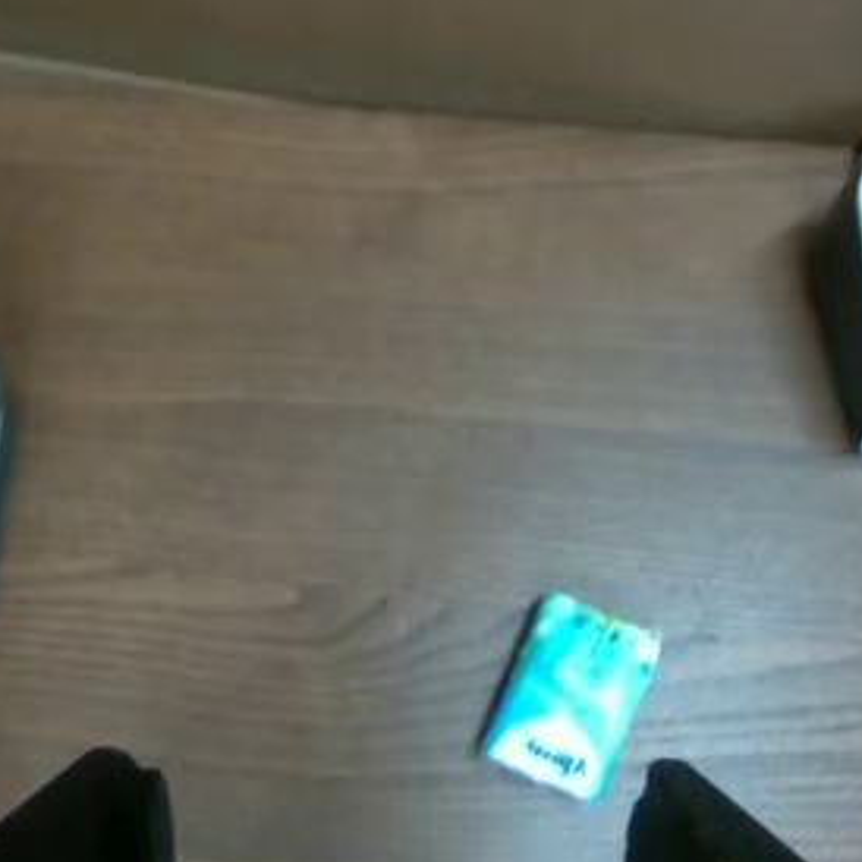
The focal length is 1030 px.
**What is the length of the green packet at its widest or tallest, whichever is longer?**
About 7.5 cm, I think.

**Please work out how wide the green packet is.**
Looks like 5.1 cm.

